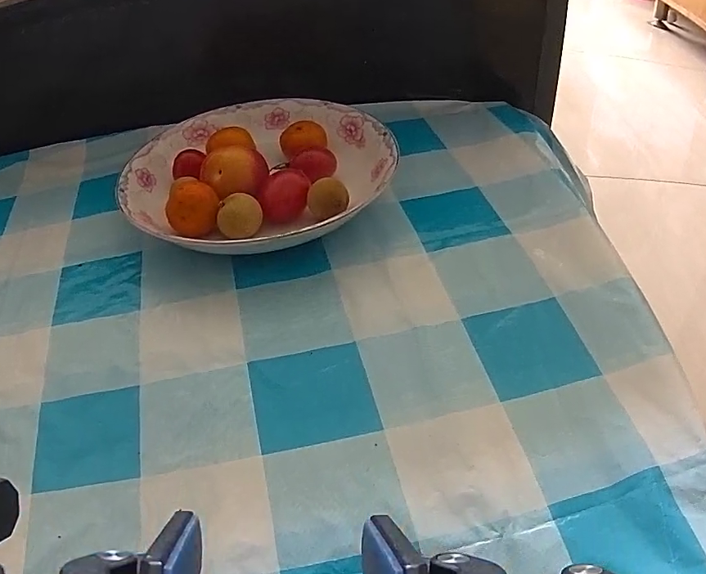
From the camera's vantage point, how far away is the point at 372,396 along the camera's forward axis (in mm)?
281

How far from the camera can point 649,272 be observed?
0.754 m

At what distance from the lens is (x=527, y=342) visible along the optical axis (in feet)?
0.984

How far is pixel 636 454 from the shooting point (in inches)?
9.61

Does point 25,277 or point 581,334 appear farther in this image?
point 25,277

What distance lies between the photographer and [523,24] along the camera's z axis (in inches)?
18.00

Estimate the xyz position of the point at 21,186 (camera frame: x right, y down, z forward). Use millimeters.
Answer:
(-267, -92, 443)

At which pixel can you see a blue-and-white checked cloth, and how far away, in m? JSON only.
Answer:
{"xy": [193, 392], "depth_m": 0.287}

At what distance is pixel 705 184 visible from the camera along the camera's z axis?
93.4 centimetres

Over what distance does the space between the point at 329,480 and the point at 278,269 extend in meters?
0.142

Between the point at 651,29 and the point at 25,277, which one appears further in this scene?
the point at 651,29

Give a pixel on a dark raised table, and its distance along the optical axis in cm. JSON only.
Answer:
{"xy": [193, 7], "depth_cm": 42.5}

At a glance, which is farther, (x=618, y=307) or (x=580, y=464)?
(x=618, y=307)

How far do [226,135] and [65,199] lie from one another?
0.135 m

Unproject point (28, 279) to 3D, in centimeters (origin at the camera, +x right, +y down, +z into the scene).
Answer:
(-20.8, -1.1, 35.5)

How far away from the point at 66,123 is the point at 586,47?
131.9 centimetres

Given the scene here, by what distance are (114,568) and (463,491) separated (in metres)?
0.183

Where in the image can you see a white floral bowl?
(373, 179)

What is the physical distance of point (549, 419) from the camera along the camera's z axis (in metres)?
0.264

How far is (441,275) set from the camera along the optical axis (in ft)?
1.115
